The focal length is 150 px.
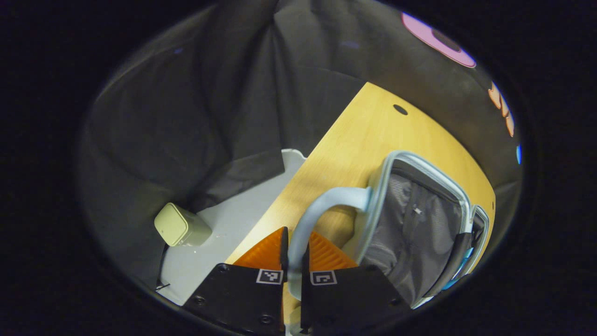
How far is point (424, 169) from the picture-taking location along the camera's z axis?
14.9 cm

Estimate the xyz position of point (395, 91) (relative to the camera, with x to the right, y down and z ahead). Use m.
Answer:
(0.350, -0.322, 0.376)

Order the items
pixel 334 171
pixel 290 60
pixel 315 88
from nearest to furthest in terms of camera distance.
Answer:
pixel 334 171, pixel 290 60, pixel 315 88

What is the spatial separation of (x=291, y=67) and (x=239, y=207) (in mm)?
841

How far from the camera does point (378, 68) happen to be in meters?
0.33

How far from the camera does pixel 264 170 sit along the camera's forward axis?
0.84m

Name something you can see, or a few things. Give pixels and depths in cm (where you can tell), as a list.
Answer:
- pale green box [179,226]: 44.3 cm
- pale blue suitcase [422,219]
- wooden table [369,126]: 26.2 cm

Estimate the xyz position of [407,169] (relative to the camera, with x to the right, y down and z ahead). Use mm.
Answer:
(148, -2, 162)

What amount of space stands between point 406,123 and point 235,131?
1.964ft

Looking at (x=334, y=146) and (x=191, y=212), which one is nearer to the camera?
(x=334, y=146)

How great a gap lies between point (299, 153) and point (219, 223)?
2.384ft

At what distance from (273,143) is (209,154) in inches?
13.19

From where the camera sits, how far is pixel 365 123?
10.48 inches

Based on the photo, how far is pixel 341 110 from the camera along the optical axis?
1.905ft

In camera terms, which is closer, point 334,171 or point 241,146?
point 334,171

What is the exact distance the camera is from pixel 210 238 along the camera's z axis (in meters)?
0.67

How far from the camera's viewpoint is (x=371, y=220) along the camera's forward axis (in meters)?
0.11

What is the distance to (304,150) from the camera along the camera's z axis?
0.95 meters
